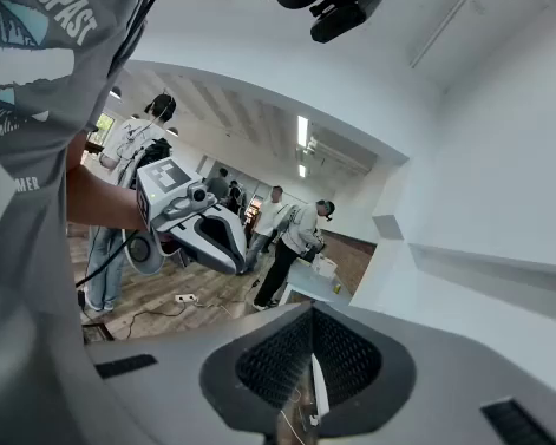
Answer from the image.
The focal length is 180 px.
Input: How far back from the lens is pixel (365, 248)?
A) 209.4 centimetres B) 129.4 centimetres
Output: A)
Input: How far back from the lens is pixel (462, 252)?
A) 115.3 centimetres B) 57.3 centimetres
Output: B)
Input: How far back from the lens is pixel (423, 100)?
A) 351.7 centimetres B) 110.5 centimetres C) 162.6 centimetres D) 239.1 centimetres
Output: B)
Input: How far back from the lens is pixel (189, 283)?
A) 310.1 centimetres B) 633.1 centimetres C) 217.0 centimetres D) 443.1 centimetres
Output: C)
Input: How far back from the lens is pixel (392, 113)?
A) 113.5 centimetres B) 186.9 centimetres
Output: A)
Input: How far back from the lens is pixel (350, 109)?
A) 116.6 centimetres B) 197.3 centimetres
Output: A)
